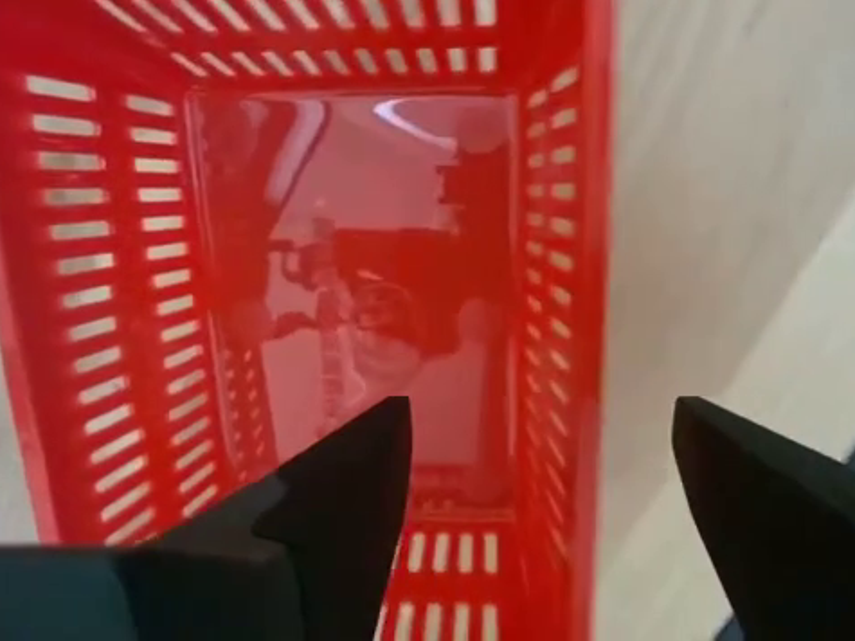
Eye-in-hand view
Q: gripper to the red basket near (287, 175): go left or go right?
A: left
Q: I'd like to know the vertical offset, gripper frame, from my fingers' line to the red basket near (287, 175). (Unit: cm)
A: 4.1 up
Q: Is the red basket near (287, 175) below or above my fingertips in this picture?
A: Above
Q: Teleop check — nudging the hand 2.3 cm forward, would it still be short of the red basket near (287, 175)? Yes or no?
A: Yes
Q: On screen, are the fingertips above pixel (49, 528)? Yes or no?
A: Yes
